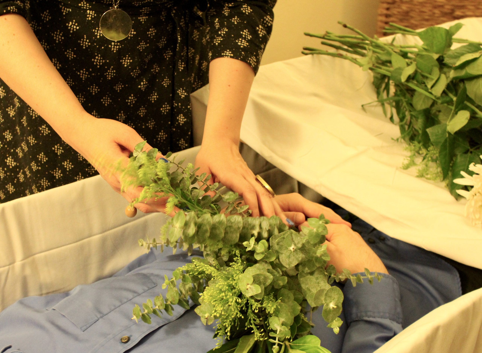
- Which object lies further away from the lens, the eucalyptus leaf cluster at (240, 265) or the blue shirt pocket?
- The farther one is the blue shirt pocket.
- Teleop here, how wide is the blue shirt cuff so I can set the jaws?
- Just about 85 millimetres.
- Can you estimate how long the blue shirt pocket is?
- Approximately 141 millimetres.
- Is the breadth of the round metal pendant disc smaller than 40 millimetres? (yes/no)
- no
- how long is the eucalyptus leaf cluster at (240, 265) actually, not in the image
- Somewhere around 324 millimetres.
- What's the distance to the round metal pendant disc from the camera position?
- The depth is 863 millimetres.
